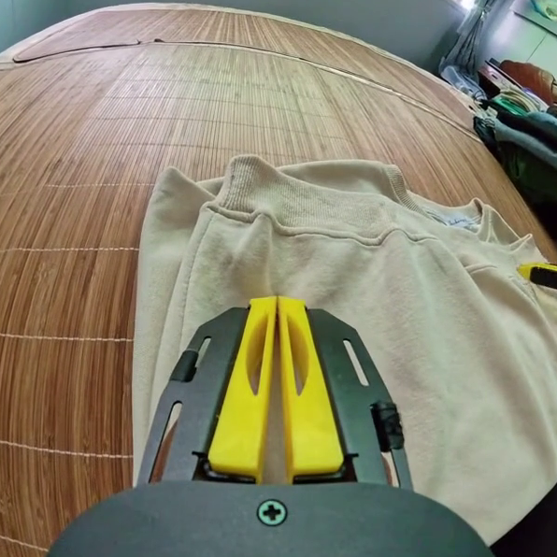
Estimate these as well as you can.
Question: What depth would a depth sensor at the camera report for point column 154, row 250?
(1) 76 millimetres
(2) 163 millimetres
Answer: 2

Question: What depth would a depth sensor at the camera report for point column 462, row 425?
(1) 235 millimetres
(2) 152 millimetres
Answer: 2

Question: What depth would a depth sensor at the camera report for point column 64, row 379?
(1) 67 millimetres
(2) 121 millimetres
Answer: 2

Question: What depth would a depth sensor at the camera report for point column 459, row 183?
(1) 201 millimetres
(2) 403 millimetres
Answer: 2

